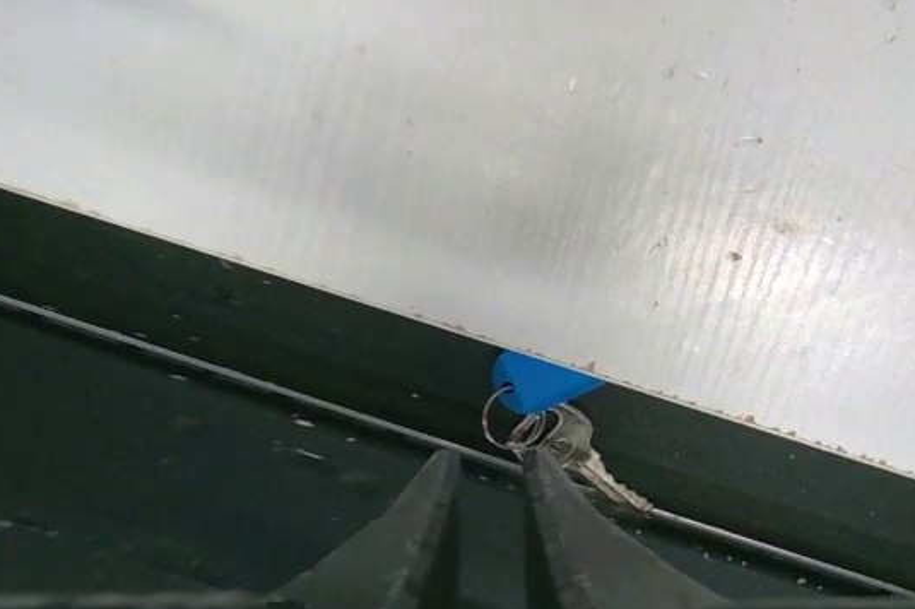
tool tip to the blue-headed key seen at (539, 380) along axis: 5 centimetres
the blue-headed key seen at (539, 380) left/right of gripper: right
